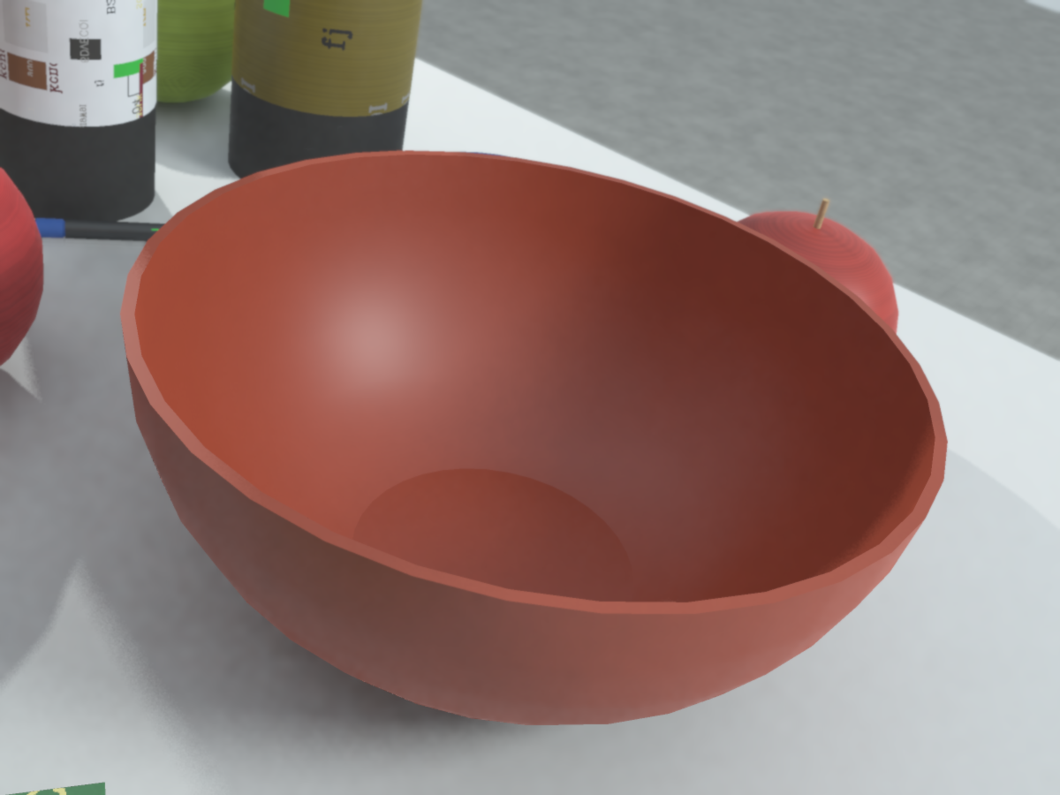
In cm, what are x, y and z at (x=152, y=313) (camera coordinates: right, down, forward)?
(-9.1, -2.0, 28.8)

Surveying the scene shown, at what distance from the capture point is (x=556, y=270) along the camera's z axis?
387mm

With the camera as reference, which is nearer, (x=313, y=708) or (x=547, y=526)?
(x=313, y=708)

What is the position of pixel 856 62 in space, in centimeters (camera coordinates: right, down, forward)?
(88.2, -90.6, 322.6)

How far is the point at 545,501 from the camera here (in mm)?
363

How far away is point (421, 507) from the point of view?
350 millimetres

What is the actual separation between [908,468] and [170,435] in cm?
17.4

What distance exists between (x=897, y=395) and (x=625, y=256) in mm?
105

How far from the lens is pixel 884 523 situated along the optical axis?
289 millimetres

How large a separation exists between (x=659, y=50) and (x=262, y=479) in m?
2.831

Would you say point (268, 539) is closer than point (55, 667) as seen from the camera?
Yes

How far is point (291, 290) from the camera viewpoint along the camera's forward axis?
13.85 inches

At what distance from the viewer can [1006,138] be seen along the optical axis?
9.573 feet

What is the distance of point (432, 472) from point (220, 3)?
0.280 m

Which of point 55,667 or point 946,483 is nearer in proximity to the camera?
point 55,667

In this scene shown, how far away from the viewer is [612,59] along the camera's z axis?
112.47 inches

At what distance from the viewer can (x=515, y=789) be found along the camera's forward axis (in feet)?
0.915

